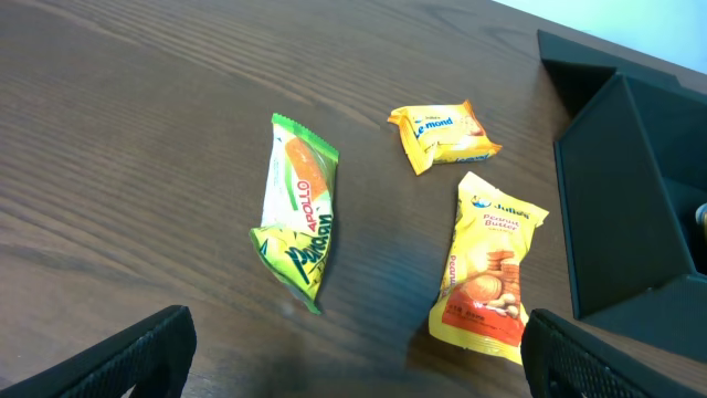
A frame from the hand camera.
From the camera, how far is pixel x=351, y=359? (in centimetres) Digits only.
19.5

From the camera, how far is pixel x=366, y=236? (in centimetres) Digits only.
24.2

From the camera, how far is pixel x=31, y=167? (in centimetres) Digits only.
22.2

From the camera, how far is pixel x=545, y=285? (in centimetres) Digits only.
24.7

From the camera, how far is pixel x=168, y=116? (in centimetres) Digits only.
26.8

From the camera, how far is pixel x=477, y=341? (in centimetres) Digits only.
19.7

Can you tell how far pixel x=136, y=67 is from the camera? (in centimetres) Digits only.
29.2

